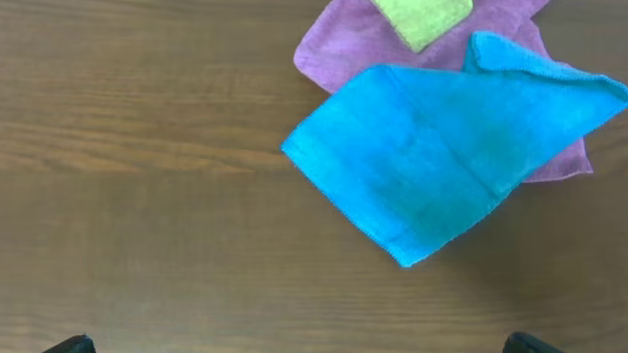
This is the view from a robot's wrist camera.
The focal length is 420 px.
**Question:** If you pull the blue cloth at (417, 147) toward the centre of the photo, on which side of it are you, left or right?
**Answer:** left

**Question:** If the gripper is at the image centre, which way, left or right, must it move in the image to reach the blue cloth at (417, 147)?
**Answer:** right

